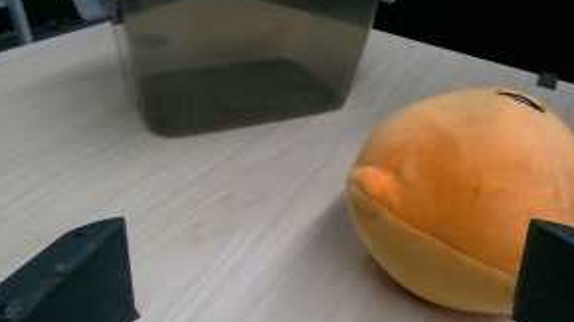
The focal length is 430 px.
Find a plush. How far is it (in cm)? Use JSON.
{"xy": [472, 164], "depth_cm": 19.4}
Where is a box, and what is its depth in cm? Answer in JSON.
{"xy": [240, 42], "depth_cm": 32.5}
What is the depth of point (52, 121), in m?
0.362
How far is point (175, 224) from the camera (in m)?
0.279
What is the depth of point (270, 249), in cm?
26.9
